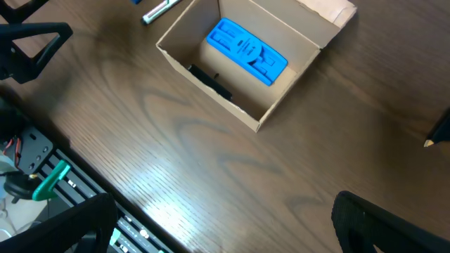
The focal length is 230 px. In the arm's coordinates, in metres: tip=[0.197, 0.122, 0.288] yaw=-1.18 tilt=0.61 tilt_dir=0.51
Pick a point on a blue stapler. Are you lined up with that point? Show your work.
Blue stapler: at (245, 51)
Spot straight below the gripper: (238, 176)
Offset right in the picture ≈ 0.014 m
Offset up in the picture ≈ 0.210 m
Picture right, in the arm's axes = (cos(yaw), sin(yaw)) = (cos(-1.18), sin(-1.18)) = (0.381, -0.925)
Picture up, in the arm's axes = (-sin(yaw), cos(yaw)) = (0.925, 0.381)
Move = offset right · picture right + offset up · picture up = 0.014 · (0.381, -0.925) + 0.210 · (0.925, 0.381) = (0.200, 0.067) m
Goal = tip + move = (0.197, 0.122) + (0.200, 0.067) = (0.397, 0.189) m
Length of the move = √(0.200² + 0.067²) = 0.211 m
Lined up (within 0.02 m)? 0.211 ≥ 0.02, so no
